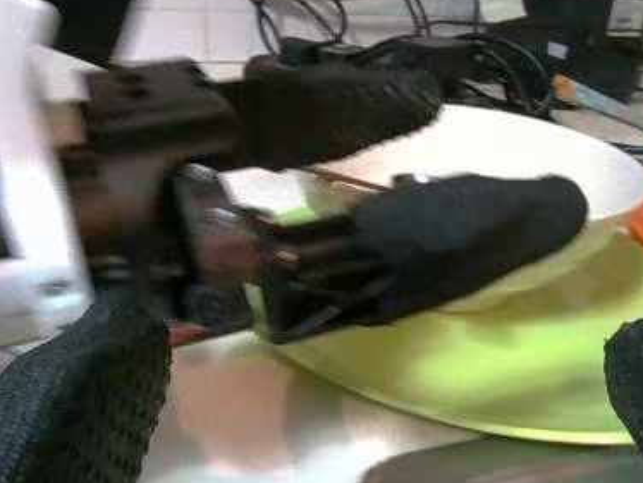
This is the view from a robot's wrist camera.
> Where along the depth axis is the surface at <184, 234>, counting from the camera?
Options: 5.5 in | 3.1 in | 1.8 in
5.5 in
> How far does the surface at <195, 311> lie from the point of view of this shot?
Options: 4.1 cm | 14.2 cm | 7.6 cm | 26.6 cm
14.2 cm
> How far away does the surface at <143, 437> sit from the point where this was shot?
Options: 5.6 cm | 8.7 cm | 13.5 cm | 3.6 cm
8.7 cm
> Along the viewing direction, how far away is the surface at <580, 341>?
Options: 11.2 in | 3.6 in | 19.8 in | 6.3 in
11.2 in
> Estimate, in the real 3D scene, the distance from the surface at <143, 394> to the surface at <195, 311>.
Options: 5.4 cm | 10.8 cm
5.4 cm
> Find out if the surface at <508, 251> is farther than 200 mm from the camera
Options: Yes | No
No
